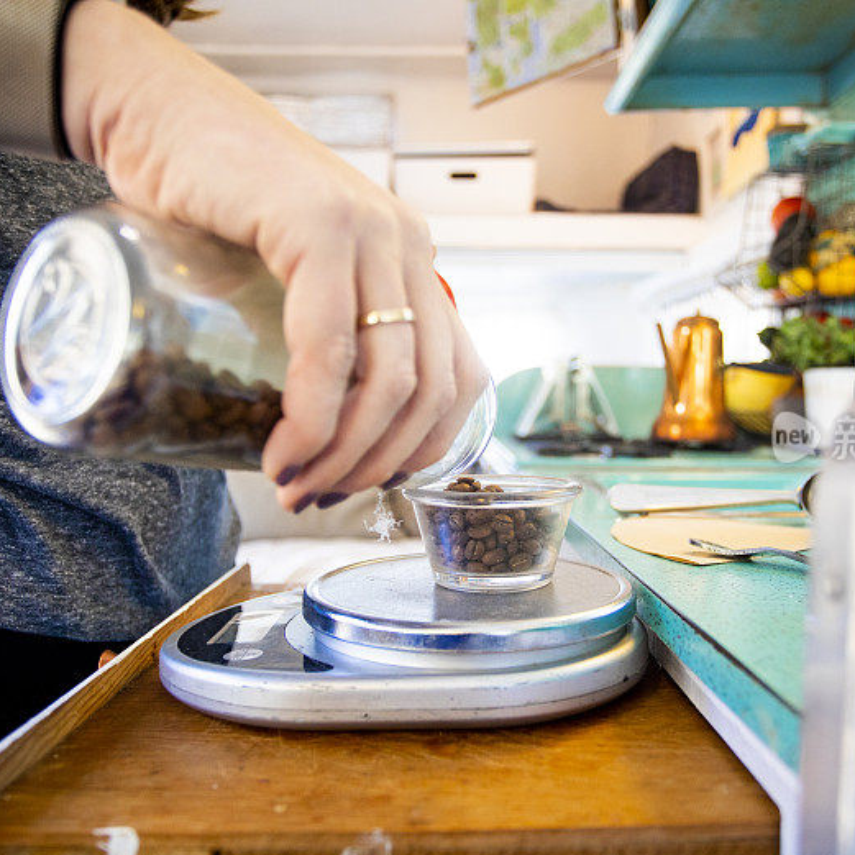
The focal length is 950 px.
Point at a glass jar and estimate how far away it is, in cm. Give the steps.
Position in the image: (155, 345)
Edge pixels: (7, 296), (484, 443)
Apparent size = √((484 − 7)² + (443 − 296)²) = 499 px
Real size ≈ 17.2 cm
Distance from the camera = focal length × real size ÷ apparent size = 950 × 17.2 ÷ 499 = 32.7 cm
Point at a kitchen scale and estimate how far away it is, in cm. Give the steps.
Position in the image: (409, 650)
Edge pixels: (160, 663), (645, 640)
Apparent size = √((645 − 160)² + (663 − 640)²) = 486 px
Real size ≈ 20.3 cm
Distance from the camera = focal length × real size ÷ apparent size = 950 × 20.3 ÷ 486 = 39.7 cm
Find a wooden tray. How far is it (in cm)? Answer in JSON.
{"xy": [342, 790], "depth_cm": 33.8}
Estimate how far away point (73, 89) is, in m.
0.35
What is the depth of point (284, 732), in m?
0.39
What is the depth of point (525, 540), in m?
0.47
